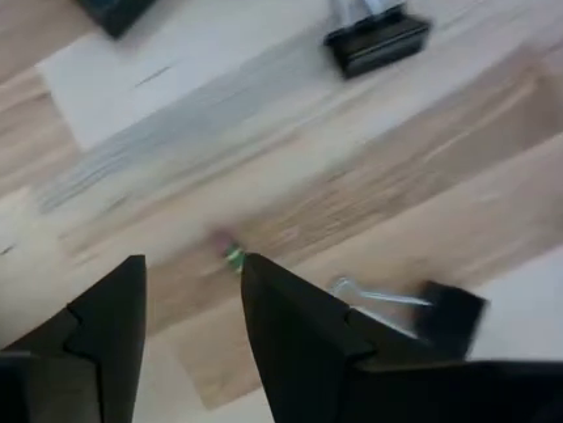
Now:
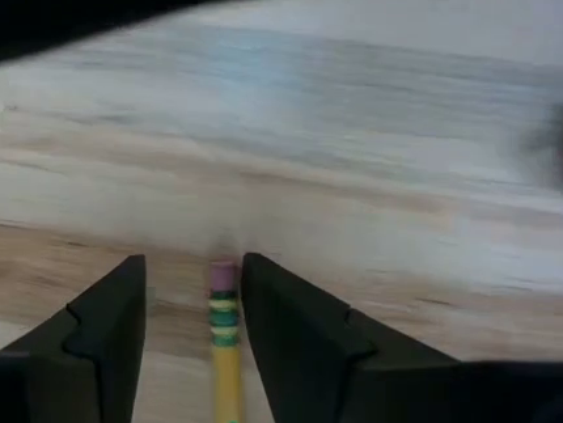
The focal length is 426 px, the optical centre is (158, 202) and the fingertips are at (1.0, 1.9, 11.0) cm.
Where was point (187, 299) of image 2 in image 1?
[212, 267]
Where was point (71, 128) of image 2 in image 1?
[97, 225]
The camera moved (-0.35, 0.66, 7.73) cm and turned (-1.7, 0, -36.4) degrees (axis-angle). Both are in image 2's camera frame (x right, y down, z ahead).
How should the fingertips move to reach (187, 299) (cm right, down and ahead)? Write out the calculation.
Same point in image 1: (212, 267)
Lens distortion: small
With the camera's turn undone = (212, 267) rotated by (1.7, 0, 36.4) degrees = (167, 274)
Shift in y = 274 - 299 = -25 px
Pixels from centre = 274 - 202 = 72 px
Depth = (focal length * move down - pixels from centre * move ahead) / shift = (426 * 0.66 - 72 * 7.73) / (-25) = (281.16 - 556.56) / (-25) = -275.4 / (-25) = 11.0 cm
Right of the camera = (x - centre x) * depth / focal length = (187 - 158) * 11.0 / 426 = 0.7 cm
Down from the camera = (y - centre y) * depth / focal length = (299 - 202) * 11.0 / 426 = 2.5 cm
From the fingertips = (right, down, depth) - fingertips = (0.7, 2.5, 11.0) - (1.0, 1.9, 11.0) = (-0.3, 0.6, 0.0) cm
Between the fingers? yes
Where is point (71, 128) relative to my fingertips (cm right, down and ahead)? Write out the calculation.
Same point in image 1: (97, 225)
Lens distortion: small
With the camera's turn undone = (97, 225) rotated by (1.7, 0, 36.4) degrees = (99, 172)
Shift in y = 172 - 128 = 44 px
Pixels from centre = 172 - 202 = -30 px
Depth = (focal length * move down - pixels from centre * move ahead) / shift = (426 * 0.66 - (-30) * 7.73) / 44 = (281.16 - (-231.9)) / 44 = 513.06 / 44 = 11.7 cm
Right of the camera = (x - centre x) * depth / focal length = (71 - 158) * 11.7 / 426 = -2.4 cm
Down from the camera = (y - centre y) * depth / focal length = (128 - 202) * 11.7 / 426 = -2.0 cm
From the fingertips = (right, down, depth) - fingertips = (-2.4, -2.0, 11.7) - (1.0, 1.9, 11.0) = (-3.4, -3.9, 0.7) cm
Between the fingers? no
